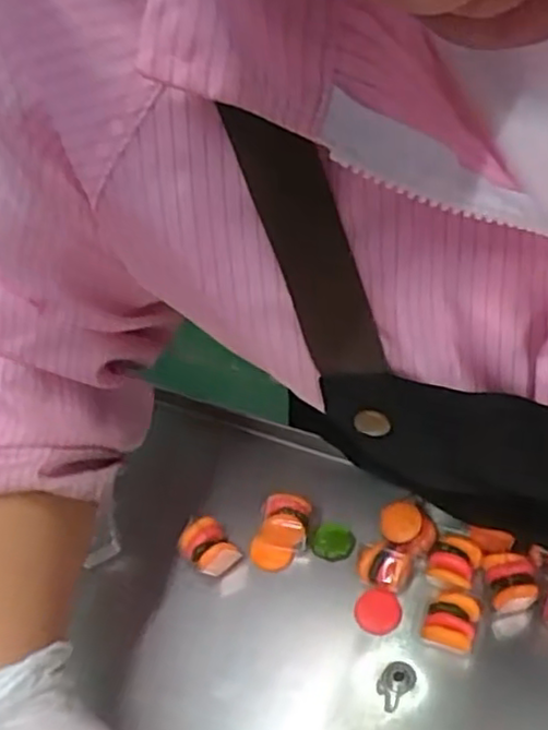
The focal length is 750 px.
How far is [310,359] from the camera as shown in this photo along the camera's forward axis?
30.3cm

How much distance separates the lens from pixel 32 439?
39.5 cm

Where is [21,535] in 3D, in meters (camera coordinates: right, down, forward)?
(-0.127, 0.087, 0.385)

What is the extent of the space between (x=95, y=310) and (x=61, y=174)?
0.10 metres

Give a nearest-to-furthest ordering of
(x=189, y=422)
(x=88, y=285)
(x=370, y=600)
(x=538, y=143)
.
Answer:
1. (x=538, y=143)
2. (x=88, y=285)
3. (x=370, y=600)
4. (x=189, y=422)

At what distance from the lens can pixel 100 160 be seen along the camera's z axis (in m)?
0.27

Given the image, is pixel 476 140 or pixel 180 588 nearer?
pixel 476 140

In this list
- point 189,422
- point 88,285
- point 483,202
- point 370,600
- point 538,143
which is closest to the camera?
point 483,202

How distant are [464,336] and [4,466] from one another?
0.794 ft

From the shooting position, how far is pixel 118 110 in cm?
26.1

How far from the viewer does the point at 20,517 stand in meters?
0.39

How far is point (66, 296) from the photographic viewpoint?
0.37m

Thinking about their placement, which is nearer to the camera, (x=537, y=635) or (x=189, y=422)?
(x=537, y=635)

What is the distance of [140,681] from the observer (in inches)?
18.28

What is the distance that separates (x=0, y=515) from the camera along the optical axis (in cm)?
38.1

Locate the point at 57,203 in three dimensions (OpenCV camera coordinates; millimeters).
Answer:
(-85, -63, 313)

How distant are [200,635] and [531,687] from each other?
21.0 centimetres

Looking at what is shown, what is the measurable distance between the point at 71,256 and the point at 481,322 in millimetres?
174

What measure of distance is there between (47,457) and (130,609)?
8.45 inches

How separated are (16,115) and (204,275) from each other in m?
0.09

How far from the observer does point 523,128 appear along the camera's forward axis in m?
0.25

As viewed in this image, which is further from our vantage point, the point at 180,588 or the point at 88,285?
the point at 180,588

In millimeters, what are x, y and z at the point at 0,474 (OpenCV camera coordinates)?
(-137, 56, 388)
